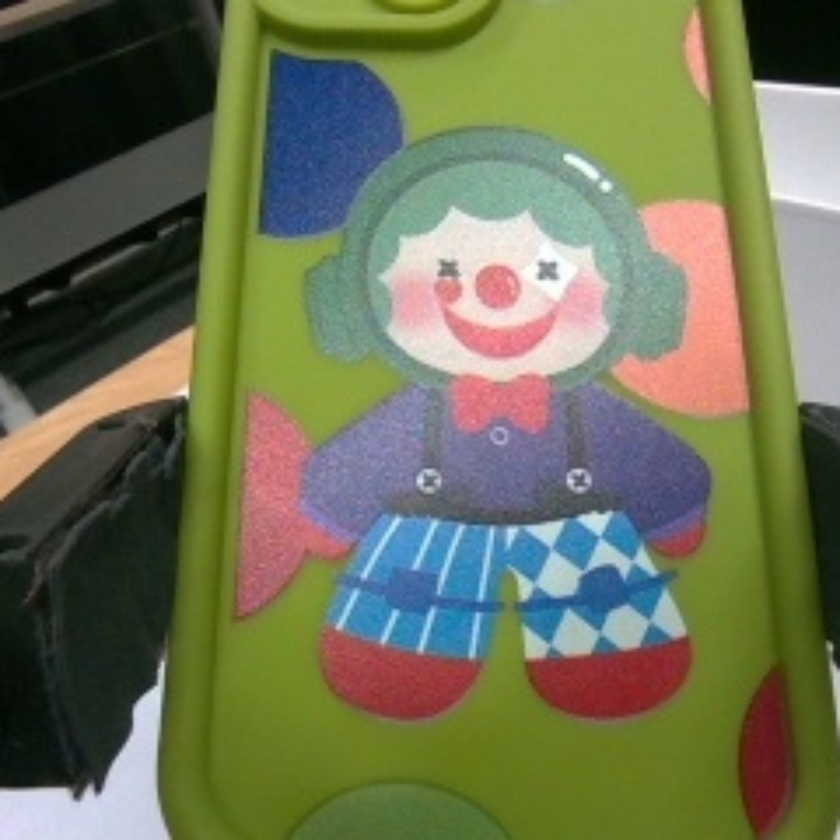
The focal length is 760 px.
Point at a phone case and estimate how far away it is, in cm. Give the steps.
Location: (495, 638)
Edge pixels: (190, 420), (796, 420)
Size in pixels = 796 - 190 = 606 px
True size ≈ 6.7 cm
Depth = focal length × true size / size in pixels = 760 × 6.7 / 606 = 8.4 cm
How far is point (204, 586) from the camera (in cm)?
8.1
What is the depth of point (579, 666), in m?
0.081
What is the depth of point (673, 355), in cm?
8.8
